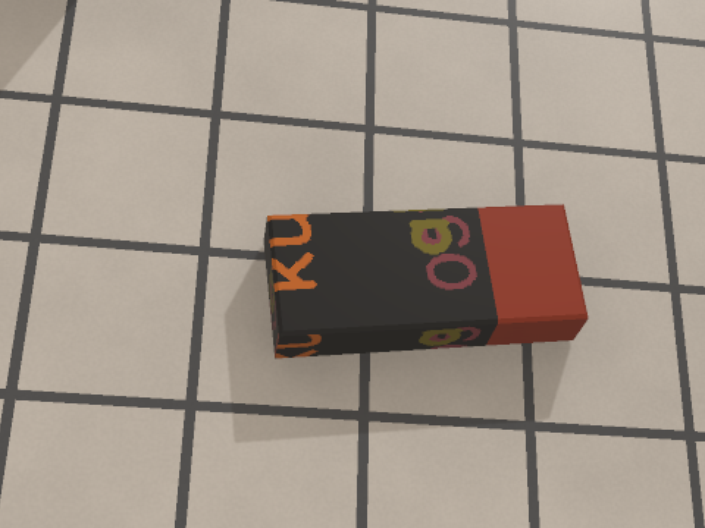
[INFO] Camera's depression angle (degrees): 62
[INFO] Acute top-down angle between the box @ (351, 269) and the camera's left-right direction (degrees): 7
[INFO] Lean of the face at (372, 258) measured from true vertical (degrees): 90
